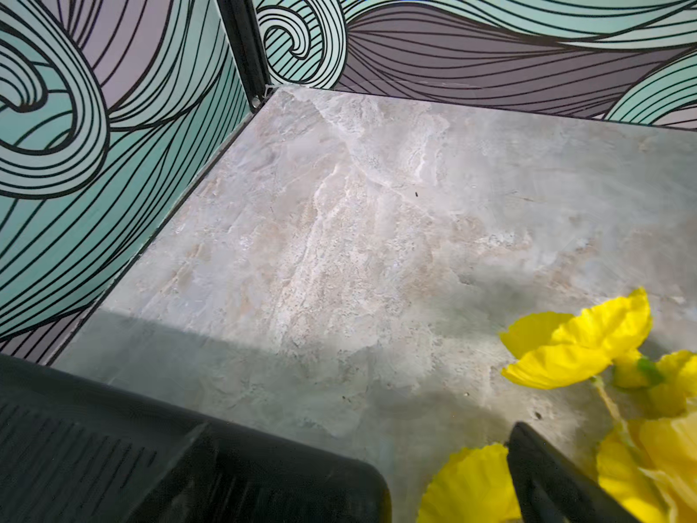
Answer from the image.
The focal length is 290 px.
What distance is there between pixel column 106, row 221 and pixel column 61, row 474 (m)?

0.238m

What distance separates pixel column 472, row 140 from the camera (m)?

0.308m

Checking: how far is pixel column 38, row 481 from my camera right now (m)?

0.099m

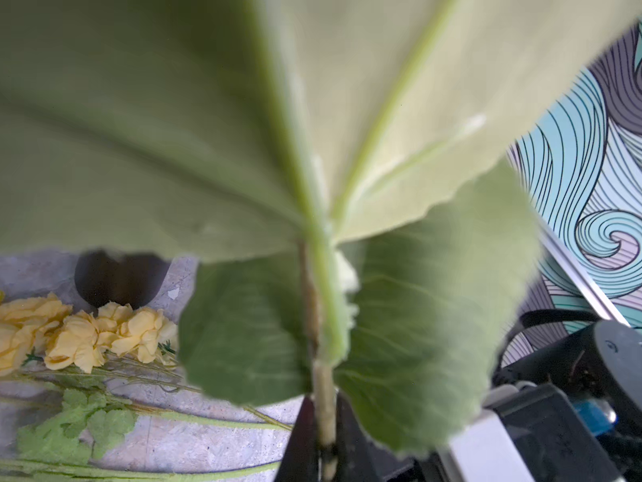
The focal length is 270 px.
What distance is there between pixel column 620, row 133 and pixel column 508, row 407 (m)?

0.734m

What distance separates pixel column 254, row 405 from the camera (m)?

0.081m

Checking: how far is pixel column 620, row 133 from my camera right now (m)?

0.529m

